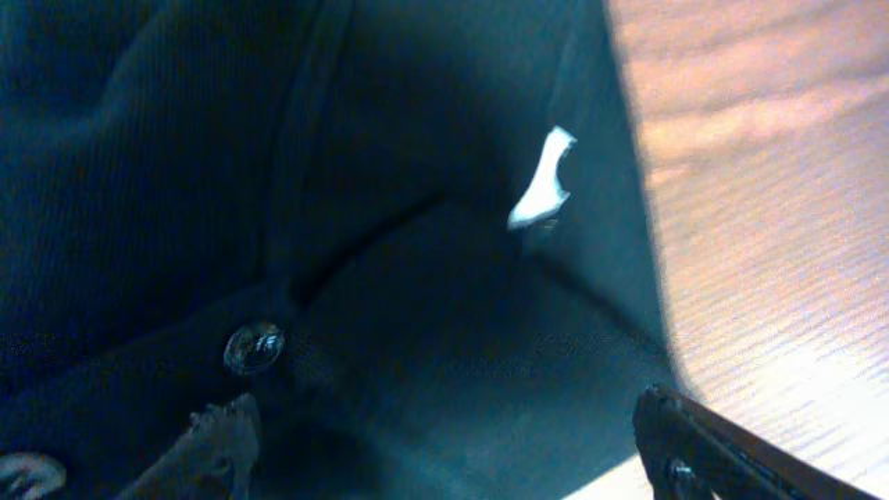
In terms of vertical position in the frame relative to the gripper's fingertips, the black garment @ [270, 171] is further up.
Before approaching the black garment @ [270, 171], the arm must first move 5.9 cm left and 3.0 cm up.
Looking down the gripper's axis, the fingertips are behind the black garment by 7.6 cm.
